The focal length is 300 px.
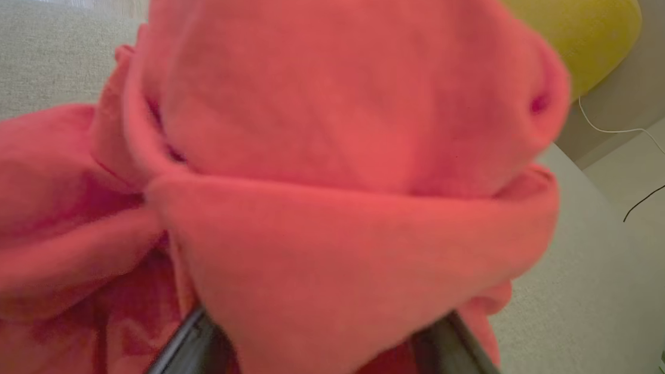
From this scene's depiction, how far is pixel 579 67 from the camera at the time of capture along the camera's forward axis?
733mm

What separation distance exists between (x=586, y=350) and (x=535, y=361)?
84 mm

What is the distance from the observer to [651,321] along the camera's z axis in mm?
358

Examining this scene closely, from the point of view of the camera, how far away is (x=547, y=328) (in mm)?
247

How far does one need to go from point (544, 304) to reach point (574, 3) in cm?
76.0

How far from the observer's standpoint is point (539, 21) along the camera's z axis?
723mm

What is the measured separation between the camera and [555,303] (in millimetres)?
274

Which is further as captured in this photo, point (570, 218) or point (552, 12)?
point (552, 12)

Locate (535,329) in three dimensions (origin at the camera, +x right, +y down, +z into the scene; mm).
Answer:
(161, 114, 237)

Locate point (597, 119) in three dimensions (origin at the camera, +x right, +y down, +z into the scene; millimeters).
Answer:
(766, -195, 877)

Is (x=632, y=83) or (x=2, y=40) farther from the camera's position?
(x=632, y=83)

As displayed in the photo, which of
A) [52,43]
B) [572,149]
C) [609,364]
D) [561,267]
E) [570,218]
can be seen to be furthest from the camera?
[572,149]

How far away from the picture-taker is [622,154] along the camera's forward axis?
40.04 inches

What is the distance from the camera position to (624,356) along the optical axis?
28.1 centimetres

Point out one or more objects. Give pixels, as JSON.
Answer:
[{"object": "clothing", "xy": [326, 161]}]

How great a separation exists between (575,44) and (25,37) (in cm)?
94.4

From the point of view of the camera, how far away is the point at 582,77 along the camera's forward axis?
2.480 feet

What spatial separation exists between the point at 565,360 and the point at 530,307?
0.145 ft
